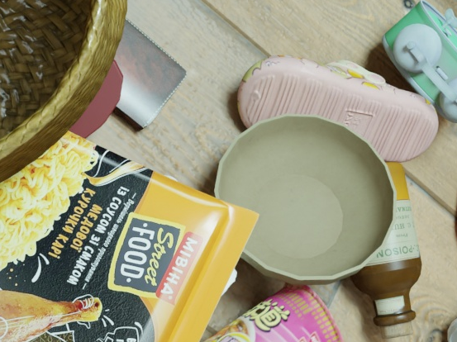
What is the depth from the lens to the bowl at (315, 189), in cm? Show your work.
Edges: (213, 194), (394, 194)
True size across the view ≈ 15.3 cm
Apparent size = 394 − 213 = 181 px
Focal length ≈ 760 px
Depth = focal length × true size / apparent size = 760 × 15.3 / 181 = 64.2 cm
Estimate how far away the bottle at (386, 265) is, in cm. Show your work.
Edges: (400, 163), (379, 327)
True size across the view ≈ 15.3 cm
Apparent size = √((400 − 379)² + (327 − 163)²) = 165 px
Depth = focal length × true size / apparent size = 760 × 15.3 / 165 = 70.5 cm
